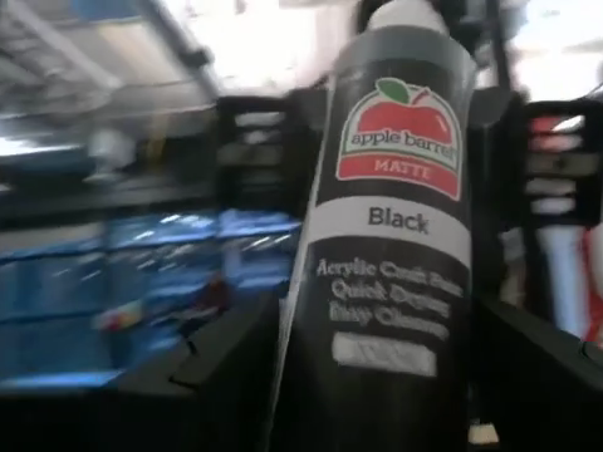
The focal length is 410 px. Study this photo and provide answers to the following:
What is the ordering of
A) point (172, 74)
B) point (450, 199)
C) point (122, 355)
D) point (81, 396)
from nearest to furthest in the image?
point (81, 396) → point (450, 199) → point (172, 74) → point (122, 355)

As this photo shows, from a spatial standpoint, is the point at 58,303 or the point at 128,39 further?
the point at 58,303

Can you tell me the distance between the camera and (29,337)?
4.556m

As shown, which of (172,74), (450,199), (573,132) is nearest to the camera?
(450,199)

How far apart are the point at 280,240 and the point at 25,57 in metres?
2.607

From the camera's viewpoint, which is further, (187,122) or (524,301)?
(187,122)

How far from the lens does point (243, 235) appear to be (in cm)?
445.4

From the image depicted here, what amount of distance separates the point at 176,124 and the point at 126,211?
111.7 centimetres

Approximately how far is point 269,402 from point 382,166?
0.059m

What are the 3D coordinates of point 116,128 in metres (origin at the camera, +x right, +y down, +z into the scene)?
(-1.882, -0.995, 4.356)

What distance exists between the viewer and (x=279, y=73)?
12.459 ft

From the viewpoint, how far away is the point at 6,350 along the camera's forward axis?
179.51 inches

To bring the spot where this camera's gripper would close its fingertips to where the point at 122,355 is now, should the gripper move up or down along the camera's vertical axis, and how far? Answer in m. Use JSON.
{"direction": "down", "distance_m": 1.325}

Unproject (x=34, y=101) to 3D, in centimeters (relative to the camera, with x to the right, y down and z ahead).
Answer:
(-231.0, -108.7, 376.5)

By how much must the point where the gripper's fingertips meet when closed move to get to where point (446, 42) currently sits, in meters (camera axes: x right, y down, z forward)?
(0.021, -0.073, 0.005)

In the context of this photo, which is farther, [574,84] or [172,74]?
[172,74]

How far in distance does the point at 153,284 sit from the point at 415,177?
4.707 metres

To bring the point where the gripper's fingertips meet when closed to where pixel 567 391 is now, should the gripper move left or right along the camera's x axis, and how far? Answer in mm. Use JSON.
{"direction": "right", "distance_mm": 22}

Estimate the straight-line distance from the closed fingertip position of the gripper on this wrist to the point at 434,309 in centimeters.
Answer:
2.7

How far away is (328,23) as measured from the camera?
10.764 ft

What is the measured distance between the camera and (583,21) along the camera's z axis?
2.642 metres

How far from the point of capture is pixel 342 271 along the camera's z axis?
8.6 cm

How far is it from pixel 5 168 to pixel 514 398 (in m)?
5.604

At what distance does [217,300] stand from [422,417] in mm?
4441

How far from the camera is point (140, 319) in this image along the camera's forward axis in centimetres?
441.6

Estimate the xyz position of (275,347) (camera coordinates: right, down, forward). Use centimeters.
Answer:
(-0.6, 2.7, 9.2)

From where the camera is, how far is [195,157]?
184.51 inches
